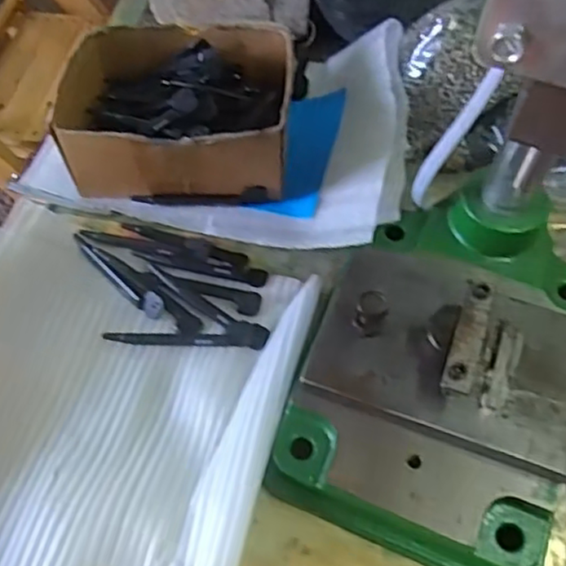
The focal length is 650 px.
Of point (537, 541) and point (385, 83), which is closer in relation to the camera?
point (537, 541)

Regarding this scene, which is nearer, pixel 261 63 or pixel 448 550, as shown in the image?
pixel 448 550

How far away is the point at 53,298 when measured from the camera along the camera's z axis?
434 millimetres

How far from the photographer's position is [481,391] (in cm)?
36.0

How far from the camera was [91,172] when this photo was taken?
0.464m

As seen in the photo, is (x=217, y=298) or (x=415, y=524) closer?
(x=415, y=524)

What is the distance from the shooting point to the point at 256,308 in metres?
0.437

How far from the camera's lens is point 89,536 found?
1.134 ft

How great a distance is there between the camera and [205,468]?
0.369 meters

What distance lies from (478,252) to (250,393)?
181 millimetres

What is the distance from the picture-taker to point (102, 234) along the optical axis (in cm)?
47.4

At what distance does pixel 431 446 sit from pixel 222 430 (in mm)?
121

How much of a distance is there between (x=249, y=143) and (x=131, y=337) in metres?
0.150

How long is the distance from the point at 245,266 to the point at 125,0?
1.110 ft

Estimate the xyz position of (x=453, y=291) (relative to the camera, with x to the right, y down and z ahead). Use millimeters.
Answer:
(103, 6, 396)

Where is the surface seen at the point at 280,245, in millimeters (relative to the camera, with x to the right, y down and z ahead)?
(-2, -26, 456)

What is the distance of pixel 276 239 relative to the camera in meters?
0.460

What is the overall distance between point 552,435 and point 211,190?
0.906 ft

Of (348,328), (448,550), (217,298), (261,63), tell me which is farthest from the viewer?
(261,63)

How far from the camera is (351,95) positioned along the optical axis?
0.510m

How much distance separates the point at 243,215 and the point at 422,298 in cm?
15.2

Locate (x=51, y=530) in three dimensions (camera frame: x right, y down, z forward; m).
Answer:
(-0.127, 0.136, 0.349)

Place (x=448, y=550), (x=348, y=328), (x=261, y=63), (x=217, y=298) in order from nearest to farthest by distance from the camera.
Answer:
(x=448, y=550) → (x=348, y=328) → (x=217, y=298) → (x=261, y=63)
